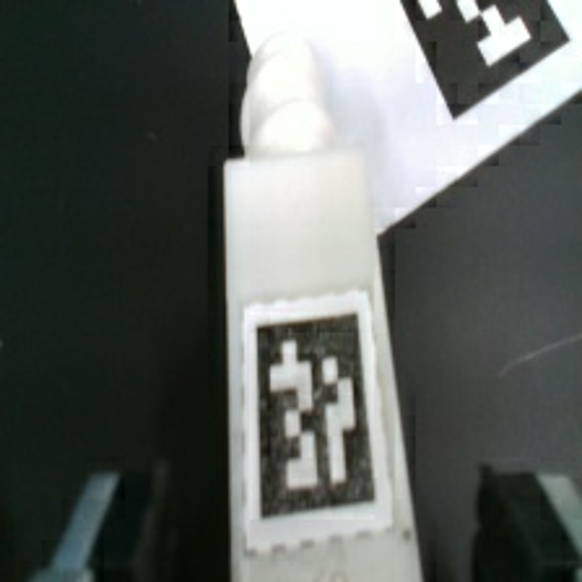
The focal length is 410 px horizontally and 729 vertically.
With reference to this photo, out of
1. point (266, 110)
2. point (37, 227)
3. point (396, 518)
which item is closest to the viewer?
point (396, 518)

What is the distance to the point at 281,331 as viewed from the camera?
0.246 feet

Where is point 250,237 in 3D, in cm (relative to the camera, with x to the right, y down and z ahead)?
(-0.9, -0.5, 8.0)

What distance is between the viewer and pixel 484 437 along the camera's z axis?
0.338 ft

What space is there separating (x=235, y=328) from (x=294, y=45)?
0.157 feet

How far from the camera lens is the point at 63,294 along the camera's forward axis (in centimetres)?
11.2

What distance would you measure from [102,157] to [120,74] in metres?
0.019

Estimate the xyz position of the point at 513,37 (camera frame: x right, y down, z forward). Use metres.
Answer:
(0.074, -0.047, 0.139)

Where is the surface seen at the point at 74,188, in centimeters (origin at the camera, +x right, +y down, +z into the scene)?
(-6.5, -1.6, 12.1)

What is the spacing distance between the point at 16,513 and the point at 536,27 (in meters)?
0.174

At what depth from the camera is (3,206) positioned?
0.119 metres

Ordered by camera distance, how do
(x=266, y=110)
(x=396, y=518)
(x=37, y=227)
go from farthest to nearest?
1. (x=37, y=227)
2. (x=266, y=110)
3. (x=396, y=518)

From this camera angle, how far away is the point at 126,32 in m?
0.137

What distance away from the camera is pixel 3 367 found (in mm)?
106

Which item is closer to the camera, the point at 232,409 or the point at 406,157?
the point at 232,409

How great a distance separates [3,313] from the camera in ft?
0.360

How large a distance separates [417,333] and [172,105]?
84 mm

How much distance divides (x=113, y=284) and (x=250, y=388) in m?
0.059

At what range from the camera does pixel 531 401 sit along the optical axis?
0.347 feet

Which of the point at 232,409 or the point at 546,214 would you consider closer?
the point at 232,409

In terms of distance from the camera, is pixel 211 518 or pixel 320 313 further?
pixel 211 518

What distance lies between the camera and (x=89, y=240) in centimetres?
11.6

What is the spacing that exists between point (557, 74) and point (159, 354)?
134mm
